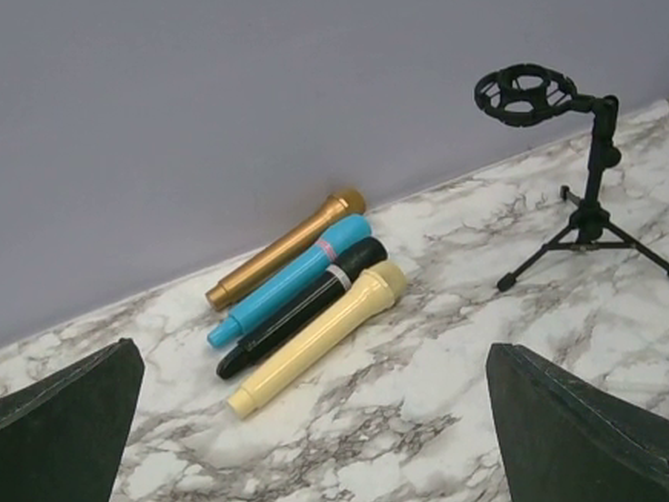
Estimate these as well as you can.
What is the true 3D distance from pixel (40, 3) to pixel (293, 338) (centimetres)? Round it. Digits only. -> 38
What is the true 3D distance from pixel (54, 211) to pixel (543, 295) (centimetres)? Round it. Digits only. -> 54
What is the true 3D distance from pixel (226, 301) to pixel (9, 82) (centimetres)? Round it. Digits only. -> 31
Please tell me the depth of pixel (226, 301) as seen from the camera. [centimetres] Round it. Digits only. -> 70
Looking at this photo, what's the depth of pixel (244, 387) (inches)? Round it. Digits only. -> 23
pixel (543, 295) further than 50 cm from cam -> Yes
